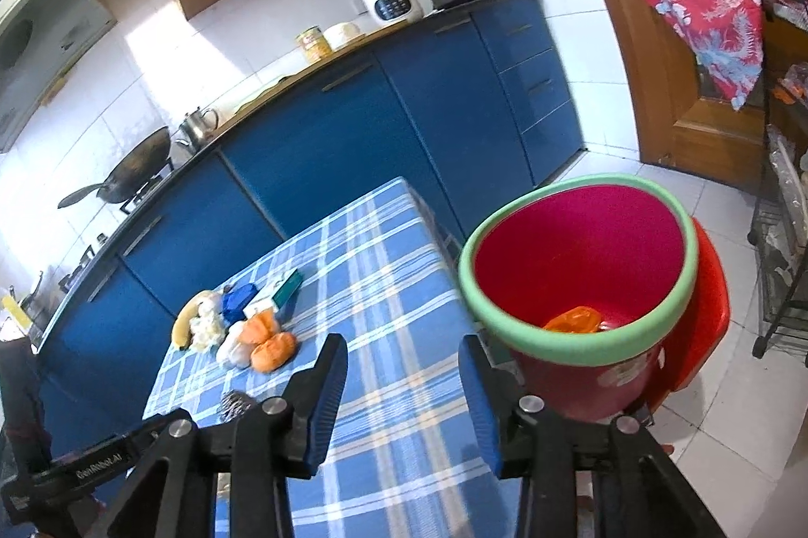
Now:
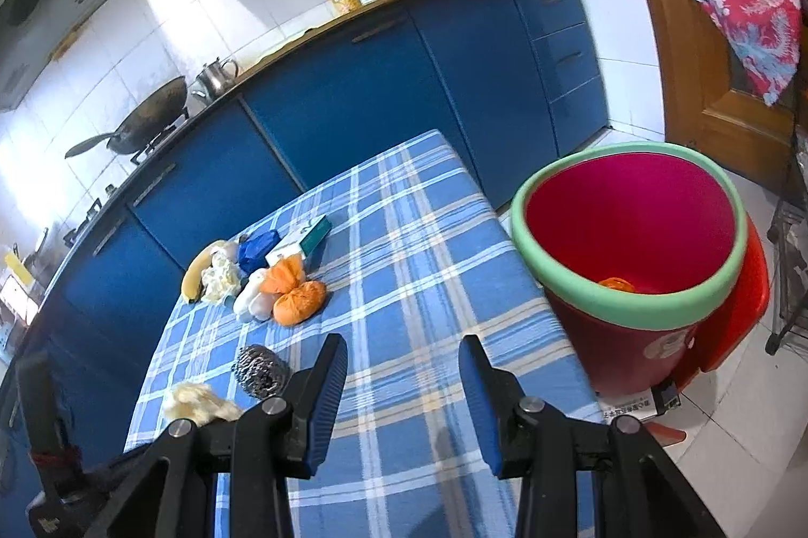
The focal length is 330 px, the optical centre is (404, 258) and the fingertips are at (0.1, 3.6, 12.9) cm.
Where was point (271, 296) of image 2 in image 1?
[249, 346]
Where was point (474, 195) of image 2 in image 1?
[427, 246]
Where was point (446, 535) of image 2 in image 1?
out of view
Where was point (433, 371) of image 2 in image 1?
[383, 412]
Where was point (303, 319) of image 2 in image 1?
[277, 366]
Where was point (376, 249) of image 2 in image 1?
[340, 301]
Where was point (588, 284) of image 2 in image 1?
[533, 330]
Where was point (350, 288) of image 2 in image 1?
[317, 338]
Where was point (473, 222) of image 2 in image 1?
[424, 273]
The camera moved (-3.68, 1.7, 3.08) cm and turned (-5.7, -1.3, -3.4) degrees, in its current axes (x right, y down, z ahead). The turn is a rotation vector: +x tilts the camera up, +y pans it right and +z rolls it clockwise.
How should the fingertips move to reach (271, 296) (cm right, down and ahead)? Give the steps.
Same point in image 1: (249, 346)
Lens distortion: too large to triangulate
Estimated depth ≈ 31.9 cm
Right of the camera ≈ -13.7 cm
Down from the camera ≈ 3.9 cm
Offset = (right, down, depth) - fingertips = (-13.7, 3.9, 31.9) - (0.1, 3.6, 12.9) = (-13.8, 0.3, 19.0) cm
Between the fingers? no
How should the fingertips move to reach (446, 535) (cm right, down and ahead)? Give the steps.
Same point in image 1: out of view, so can't triangulate
Estimated depth ≈ 13.0 cm
Right of the camera ≈ 2.3 cm
Down from the camera ≈ 15.0 cm
Offset = (right, down, depth) - fingertips = (2.3, 15.0, 13.0) - (0.1, 3.6, 12.9) = (2.2, 11.4, 0.1) cm
Between the fingers? no
